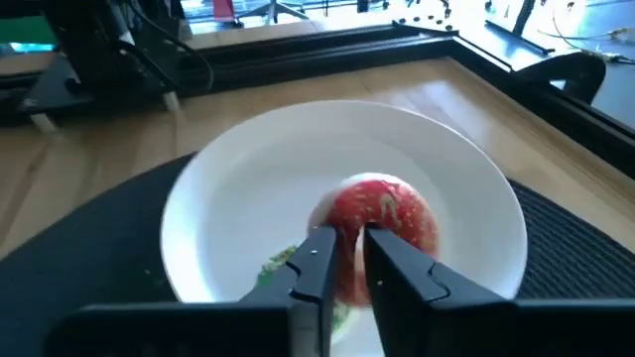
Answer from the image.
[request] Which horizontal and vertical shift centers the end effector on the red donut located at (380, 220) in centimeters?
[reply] 0.9cm to the right, 0.7cm up
